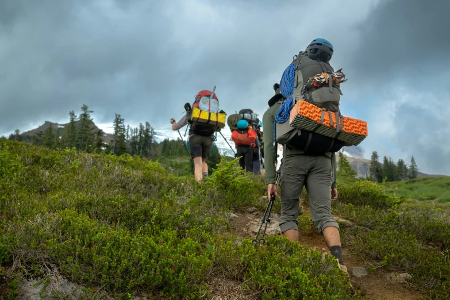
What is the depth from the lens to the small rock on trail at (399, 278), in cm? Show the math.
Opposite edges: (386, 277), (411, 277)
Real size across the line of sight ≈ 36.0 cm
Size in the image = 411 - 386 = 25 px
Focal length ≈ 300 px
Depth = focal length × real size / size in the image = 300 × 36.0 / 25 = 432.0 cm
